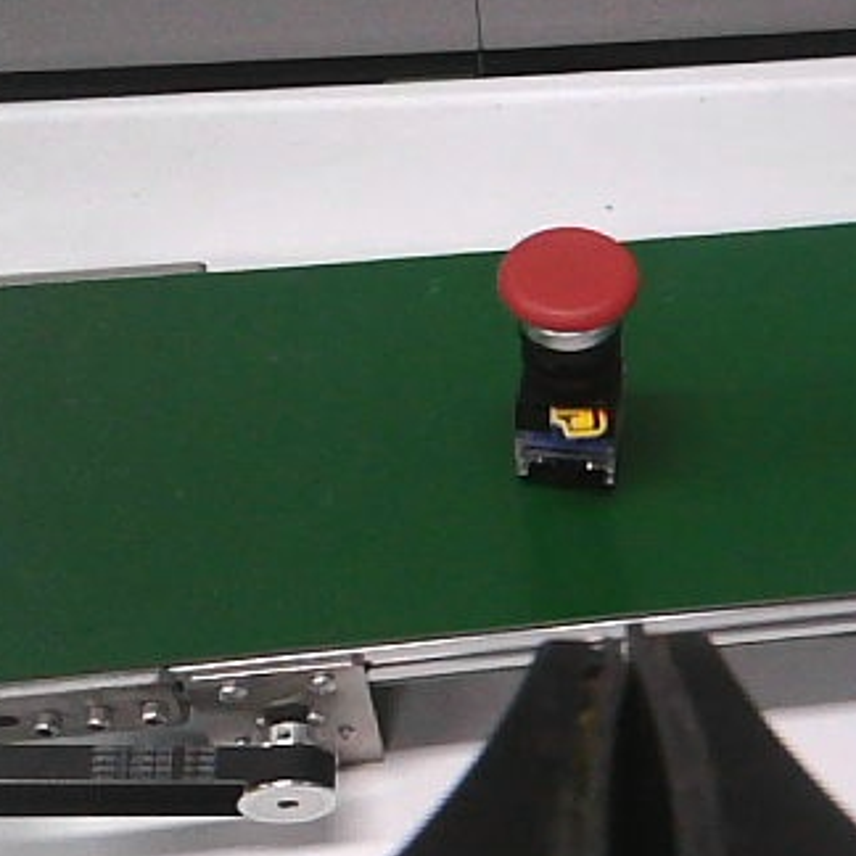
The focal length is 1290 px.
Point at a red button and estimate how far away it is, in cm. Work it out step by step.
Pixel: (566, 278)
Endpoints: (500, 280), (638, 280)
Span in the image = 638 - 500 = 138 px
Real span ≈ 3.6 cm
Depth = focal length × real span / span in the image = 1290 × 3.6 / 138 = 33.7 cm
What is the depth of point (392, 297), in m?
0.44
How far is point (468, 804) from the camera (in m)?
0.09
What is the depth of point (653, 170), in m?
0.58
